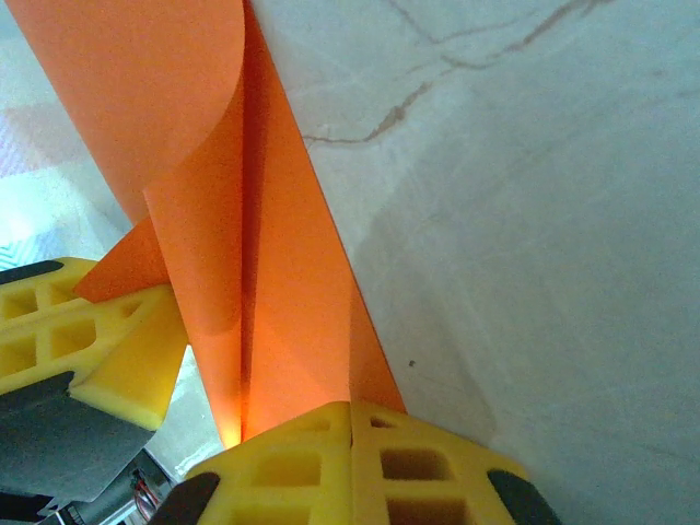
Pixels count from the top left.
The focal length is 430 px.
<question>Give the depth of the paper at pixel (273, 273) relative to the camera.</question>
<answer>3.6 inches</answer>
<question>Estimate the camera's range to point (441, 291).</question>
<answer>2.5 inches</answer>
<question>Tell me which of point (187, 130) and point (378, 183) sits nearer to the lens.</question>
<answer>Point (378, 183)</answer>
